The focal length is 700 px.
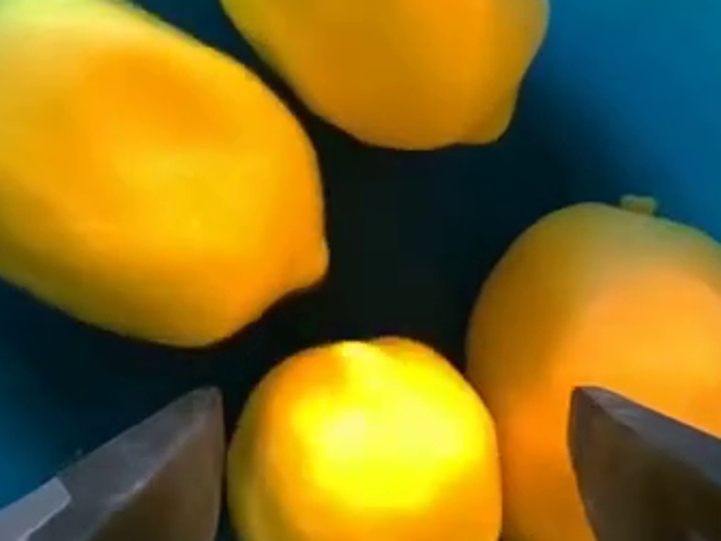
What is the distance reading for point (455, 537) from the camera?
0.109m

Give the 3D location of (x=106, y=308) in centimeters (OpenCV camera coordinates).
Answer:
(-3.8, 0.6, 10.4)

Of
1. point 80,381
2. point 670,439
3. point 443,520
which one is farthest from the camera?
point 80,381

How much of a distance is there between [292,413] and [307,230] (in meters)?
0.029

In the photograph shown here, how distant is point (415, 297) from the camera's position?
14.6 cm

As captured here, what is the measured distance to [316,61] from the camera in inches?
4.60

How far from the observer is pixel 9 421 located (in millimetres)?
131

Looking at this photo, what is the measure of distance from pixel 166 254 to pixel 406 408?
4.4 cm

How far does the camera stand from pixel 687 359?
121mm

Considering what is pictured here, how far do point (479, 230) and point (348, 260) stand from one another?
0.029 m

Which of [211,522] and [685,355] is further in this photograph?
[685,355]

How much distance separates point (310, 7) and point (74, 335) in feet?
0.246

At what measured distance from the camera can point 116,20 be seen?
3.94 inches

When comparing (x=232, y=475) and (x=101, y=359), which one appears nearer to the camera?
(x=232, y=475)

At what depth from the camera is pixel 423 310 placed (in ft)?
0.482

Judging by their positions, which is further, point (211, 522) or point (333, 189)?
point (333, 189)

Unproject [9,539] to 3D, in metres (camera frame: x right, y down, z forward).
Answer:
(-0.031, 0.024, 0.059)

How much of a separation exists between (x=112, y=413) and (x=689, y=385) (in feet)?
0.352

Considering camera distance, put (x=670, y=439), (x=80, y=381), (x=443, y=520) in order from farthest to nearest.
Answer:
(x=80, y=381) > (x=443, y=520) > (x=670, y=439)

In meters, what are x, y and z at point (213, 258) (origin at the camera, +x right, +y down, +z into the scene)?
(-0.022, -0.002, 0.102)

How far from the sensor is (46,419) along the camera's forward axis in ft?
0.437

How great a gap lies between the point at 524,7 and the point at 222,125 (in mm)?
54

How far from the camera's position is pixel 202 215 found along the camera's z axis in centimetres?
10.1
